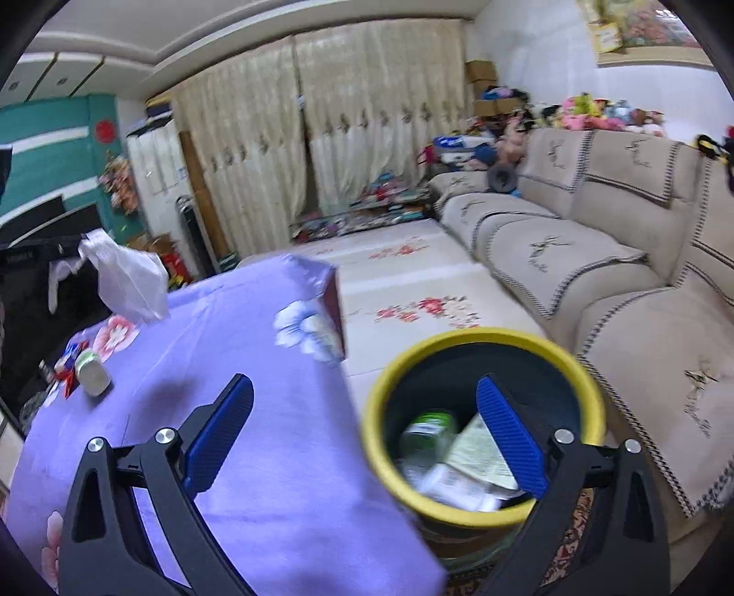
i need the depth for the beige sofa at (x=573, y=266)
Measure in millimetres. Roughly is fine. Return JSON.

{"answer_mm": 732}

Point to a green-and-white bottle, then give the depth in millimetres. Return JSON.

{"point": [429, 435], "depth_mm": 279}

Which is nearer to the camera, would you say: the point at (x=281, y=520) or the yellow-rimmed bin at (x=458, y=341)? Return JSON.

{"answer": "point at (x=281, y=520)"}

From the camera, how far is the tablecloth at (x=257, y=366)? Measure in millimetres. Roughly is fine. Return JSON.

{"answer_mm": 268}

